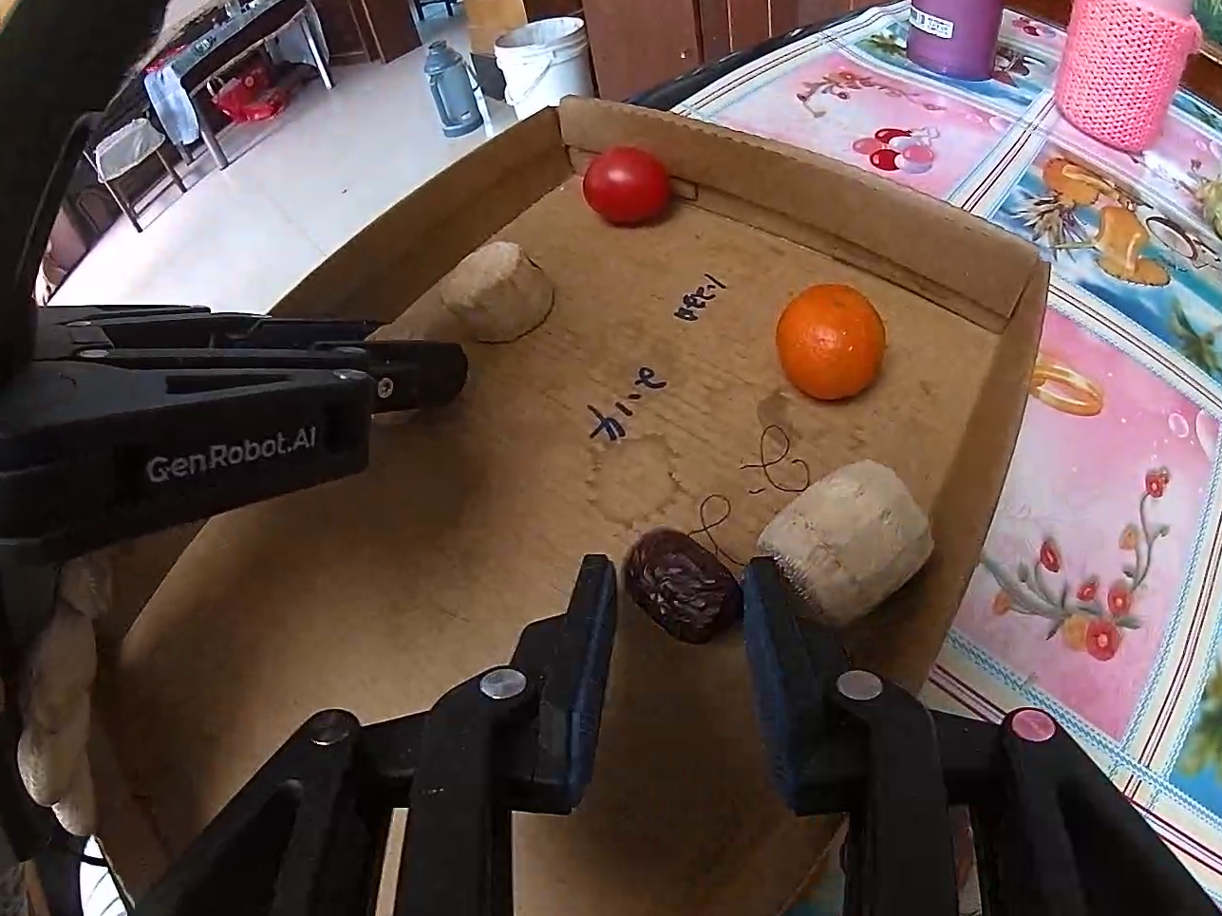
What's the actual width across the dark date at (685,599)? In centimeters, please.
2.1 centimeters.
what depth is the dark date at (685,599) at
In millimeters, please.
123 millimeters.
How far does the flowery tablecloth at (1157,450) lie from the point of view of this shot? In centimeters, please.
14.4 centimeters.
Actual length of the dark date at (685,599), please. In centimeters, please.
2.9 centimeters.
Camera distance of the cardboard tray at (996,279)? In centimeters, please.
15.9 centimeters.
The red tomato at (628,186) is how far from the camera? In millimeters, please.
201 millimeters.
